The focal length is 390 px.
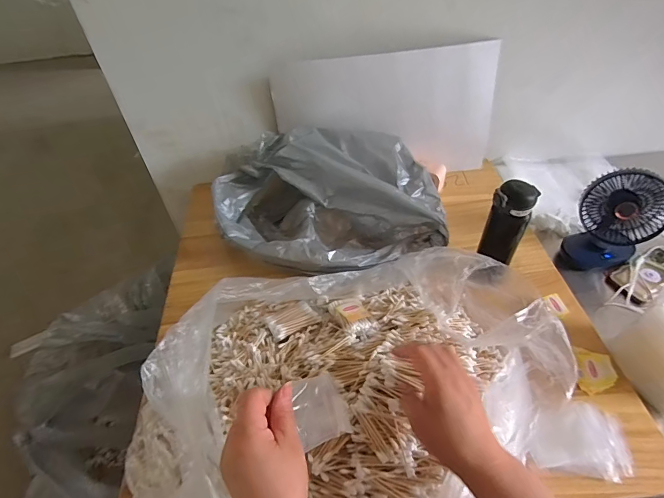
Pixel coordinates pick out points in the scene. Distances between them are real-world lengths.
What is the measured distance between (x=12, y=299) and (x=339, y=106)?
1.340 meters

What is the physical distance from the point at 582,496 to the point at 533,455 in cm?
7.1

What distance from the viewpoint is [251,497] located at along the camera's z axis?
31.6 centimetres

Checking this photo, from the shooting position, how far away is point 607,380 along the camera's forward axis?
0.621 meters

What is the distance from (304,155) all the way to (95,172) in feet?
4.718

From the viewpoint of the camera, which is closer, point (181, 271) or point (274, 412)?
point (274, 412)

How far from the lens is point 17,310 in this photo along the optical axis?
53.61 inches

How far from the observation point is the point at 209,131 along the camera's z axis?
919mm

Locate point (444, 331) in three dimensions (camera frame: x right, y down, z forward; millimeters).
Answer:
(161, 118, 564)

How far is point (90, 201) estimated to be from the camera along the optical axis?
1.695 meters

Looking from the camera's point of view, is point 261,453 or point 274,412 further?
point 274,412

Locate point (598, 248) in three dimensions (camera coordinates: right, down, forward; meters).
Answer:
(0.575, -0.001, 0.844)

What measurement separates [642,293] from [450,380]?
64.4 centimetres

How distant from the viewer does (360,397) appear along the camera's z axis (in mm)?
479

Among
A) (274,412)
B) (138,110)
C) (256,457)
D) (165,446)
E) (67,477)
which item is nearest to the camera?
(256,457)

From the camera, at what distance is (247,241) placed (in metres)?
0.739

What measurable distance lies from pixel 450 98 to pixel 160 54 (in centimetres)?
63.0

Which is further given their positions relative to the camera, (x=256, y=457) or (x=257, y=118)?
(x=257, y=118)

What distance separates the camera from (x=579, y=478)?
536 millimetres

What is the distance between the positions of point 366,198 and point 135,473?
574mm

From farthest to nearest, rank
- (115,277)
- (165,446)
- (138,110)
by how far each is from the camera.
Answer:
(115,277) → (138,110) → (165,446)

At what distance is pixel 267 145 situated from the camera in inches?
32.10

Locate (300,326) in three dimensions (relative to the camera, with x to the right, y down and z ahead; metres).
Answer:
(-0.049, 0.122, 0.611)
